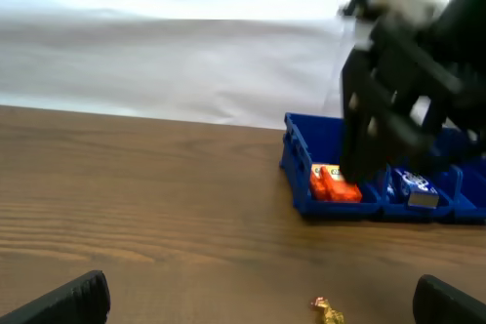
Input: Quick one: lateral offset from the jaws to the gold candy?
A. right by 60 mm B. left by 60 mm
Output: A.
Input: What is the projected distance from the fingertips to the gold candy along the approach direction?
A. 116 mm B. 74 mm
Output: A.
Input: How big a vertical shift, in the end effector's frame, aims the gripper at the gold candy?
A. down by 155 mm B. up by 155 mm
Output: A.
